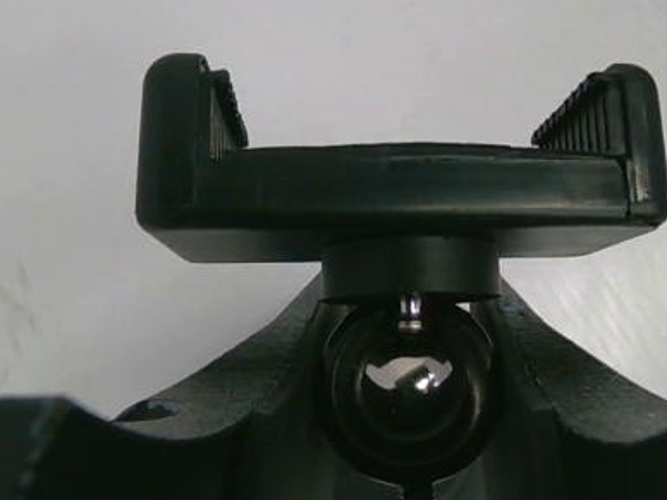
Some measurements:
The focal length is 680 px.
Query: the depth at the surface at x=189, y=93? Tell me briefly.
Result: In this image, the depth of the surface at x=189, y=93 is roughly 9.2 cm.
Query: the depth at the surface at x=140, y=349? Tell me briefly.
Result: In this image, the depth of the surface at x=140, y=349 is roughly 28.2 cm.
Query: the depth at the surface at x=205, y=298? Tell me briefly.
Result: In this image, the depth of the surface at x=205, y=298 is roughly 28.5 cm.
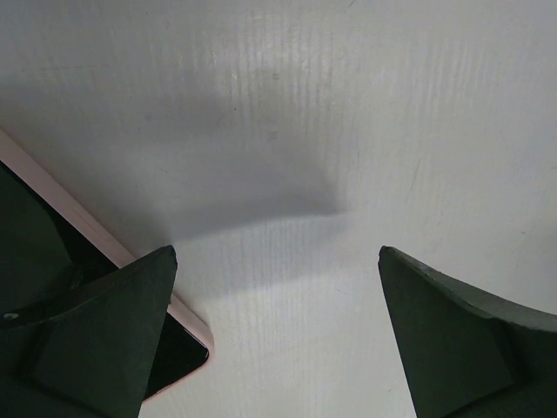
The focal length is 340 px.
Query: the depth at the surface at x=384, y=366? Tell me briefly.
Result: In this image, the depth of the surface at x=384, y=366 is roughly 24.2 cm.
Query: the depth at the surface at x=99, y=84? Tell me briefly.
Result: In this image, the depth of the surface at x=99, y=84 is roughly 11.7 cm.
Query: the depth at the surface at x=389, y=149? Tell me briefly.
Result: In this image, the depth of the surface at x=389, y=149 is roughly 16.0 cm.
